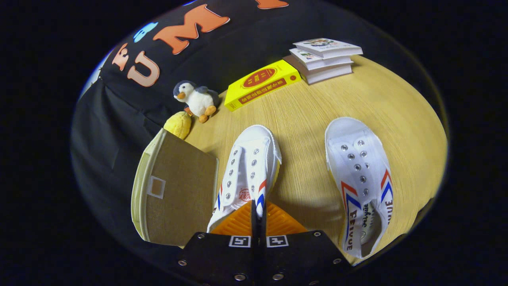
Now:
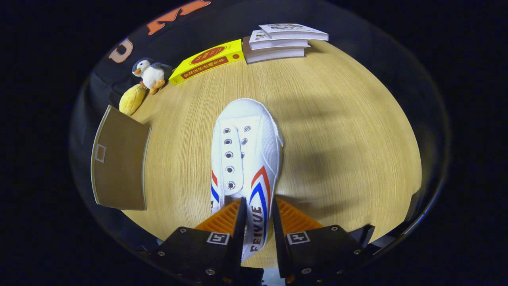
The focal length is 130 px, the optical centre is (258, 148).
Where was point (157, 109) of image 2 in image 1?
[220, 138]
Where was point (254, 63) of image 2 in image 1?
[316, 84]
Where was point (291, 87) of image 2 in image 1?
[362, 104]
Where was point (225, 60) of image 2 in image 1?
[283, 82]
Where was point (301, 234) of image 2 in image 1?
on the gripper
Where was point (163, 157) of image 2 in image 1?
hidden
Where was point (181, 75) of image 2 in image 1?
[239, 100]
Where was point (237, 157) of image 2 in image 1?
moved
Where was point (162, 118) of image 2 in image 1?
[230, 145]
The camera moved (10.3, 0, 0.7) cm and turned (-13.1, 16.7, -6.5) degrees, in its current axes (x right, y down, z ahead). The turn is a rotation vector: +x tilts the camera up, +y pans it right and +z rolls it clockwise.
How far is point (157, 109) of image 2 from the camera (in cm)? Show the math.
In image 1: (220, 138)
Lens distortion: too large to triangulate
Depth ~ 29.7 cm
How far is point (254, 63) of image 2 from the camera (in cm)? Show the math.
In image 1: (316, 84)
Lens distortion: too large to triangulate
Depth ~ 25.6 cm
